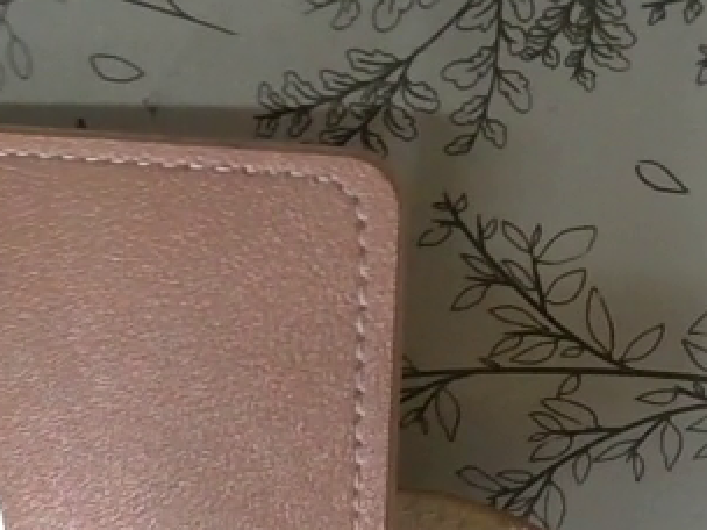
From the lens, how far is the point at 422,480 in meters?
0.12

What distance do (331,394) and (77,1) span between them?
5.3 cm

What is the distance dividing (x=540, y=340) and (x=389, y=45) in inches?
1.48

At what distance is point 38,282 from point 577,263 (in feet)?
0.20

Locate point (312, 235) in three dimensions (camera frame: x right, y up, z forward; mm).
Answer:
(-4, 3, 91)

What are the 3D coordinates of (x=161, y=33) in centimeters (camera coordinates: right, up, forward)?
(-2.2, 2.6, 10.3)

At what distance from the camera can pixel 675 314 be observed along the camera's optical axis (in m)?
0.10

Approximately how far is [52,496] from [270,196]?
5.0cm

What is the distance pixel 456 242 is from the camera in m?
0.11

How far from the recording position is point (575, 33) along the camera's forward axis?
9.6cm

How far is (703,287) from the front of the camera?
0.10m

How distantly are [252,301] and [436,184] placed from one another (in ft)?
0.08

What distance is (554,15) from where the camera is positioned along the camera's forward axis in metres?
0.10

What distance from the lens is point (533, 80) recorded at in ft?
0.32

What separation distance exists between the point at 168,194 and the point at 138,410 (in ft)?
0.09

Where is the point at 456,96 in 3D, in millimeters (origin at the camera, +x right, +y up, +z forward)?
(11, 18, 100)

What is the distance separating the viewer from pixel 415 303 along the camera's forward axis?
0.357 ft

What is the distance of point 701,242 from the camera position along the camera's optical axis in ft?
0.33
